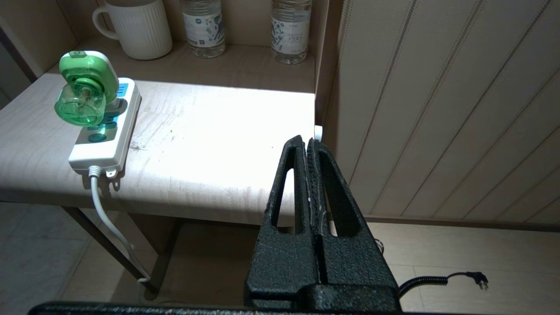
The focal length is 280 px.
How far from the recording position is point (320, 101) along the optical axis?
0.467 m

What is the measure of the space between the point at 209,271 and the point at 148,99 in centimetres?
71.6

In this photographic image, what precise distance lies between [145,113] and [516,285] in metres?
1.375

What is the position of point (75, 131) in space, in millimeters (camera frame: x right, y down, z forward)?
(-293, -40, 401)

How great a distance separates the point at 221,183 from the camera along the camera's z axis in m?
0.349

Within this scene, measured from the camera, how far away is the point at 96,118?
0.335 meters

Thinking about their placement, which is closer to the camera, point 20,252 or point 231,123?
point 231,123

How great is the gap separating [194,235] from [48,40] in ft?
2.508

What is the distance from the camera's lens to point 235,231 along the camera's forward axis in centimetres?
107.5

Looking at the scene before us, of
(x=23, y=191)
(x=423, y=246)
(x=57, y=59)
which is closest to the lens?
(x=23, y=191)

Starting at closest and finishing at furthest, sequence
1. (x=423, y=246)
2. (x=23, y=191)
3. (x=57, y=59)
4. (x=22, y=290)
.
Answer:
(x=23, y=191) → (x=57, y=59) → (x=22, y=290) → (x=423, y=246)

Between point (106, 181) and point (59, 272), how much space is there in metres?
0.883

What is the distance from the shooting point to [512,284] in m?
1.061

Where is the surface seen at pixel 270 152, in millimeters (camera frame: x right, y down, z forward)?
(-15, -9, 380)

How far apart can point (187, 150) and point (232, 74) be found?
187 mm

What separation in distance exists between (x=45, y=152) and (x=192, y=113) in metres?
0.196

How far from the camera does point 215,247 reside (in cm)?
103.4

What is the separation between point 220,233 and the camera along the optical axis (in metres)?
1.067

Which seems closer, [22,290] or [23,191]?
[23,191]

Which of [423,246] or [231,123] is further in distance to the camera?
[423,246]

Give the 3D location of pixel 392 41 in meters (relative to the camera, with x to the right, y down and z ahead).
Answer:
(0.179, -0.190, 0.455)

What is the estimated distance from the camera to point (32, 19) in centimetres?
45.7

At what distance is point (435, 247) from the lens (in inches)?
45.62
